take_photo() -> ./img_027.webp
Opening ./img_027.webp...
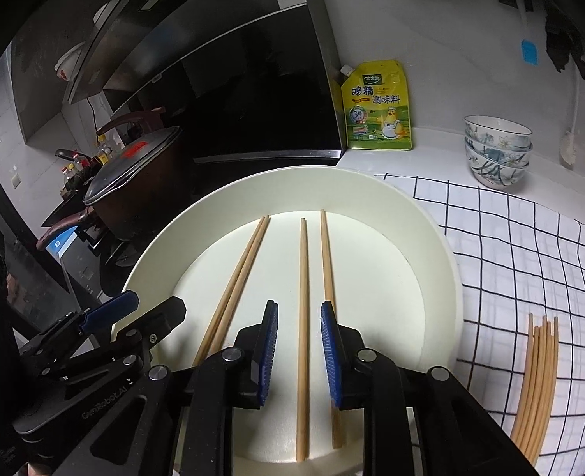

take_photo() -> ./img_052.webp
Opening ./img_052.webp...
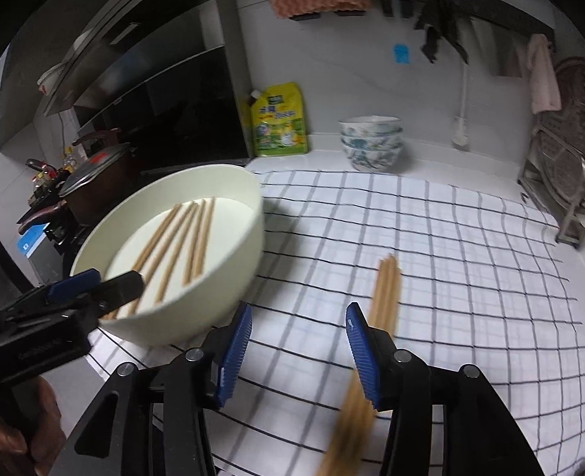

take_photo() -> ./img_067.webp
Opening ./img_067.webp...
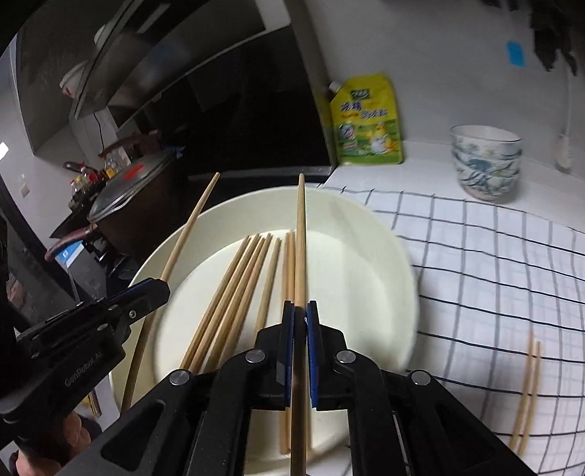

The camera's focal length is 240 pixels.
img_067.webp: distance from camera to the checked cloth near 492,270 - 20 centimeters
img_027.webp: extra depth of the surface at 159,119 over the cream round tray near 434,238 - 16 centimeters
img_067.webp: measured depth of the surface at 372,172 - 41 centimeters
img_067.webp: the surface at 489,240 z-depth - 22 centimeters
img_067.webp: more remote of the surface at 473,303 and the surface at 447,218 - the surface at 447,218
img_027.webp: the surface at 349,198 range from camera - 25 centimeters
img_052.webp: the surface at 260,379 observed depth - 18 centimeters
